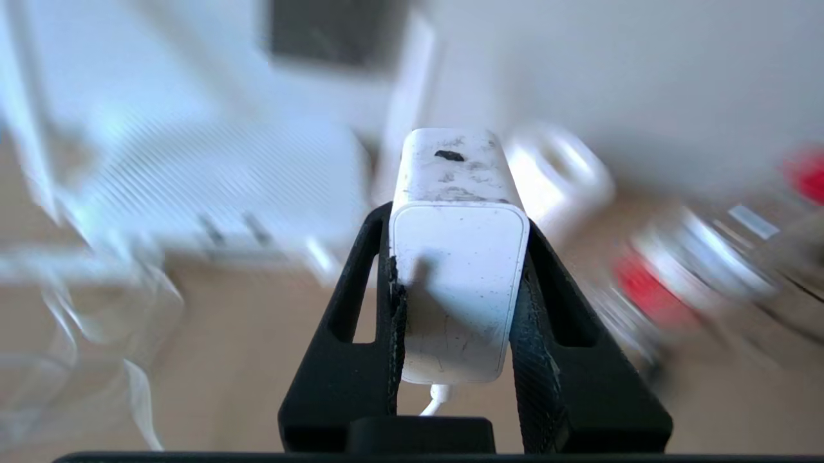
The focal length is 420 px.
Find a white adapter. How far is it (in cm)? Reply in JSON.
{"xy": [459, 222], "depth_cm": 8.8}
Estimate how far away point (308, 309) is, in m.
0.338
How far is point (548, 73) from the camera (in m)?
0.396
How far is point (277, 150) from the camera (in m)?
0.368
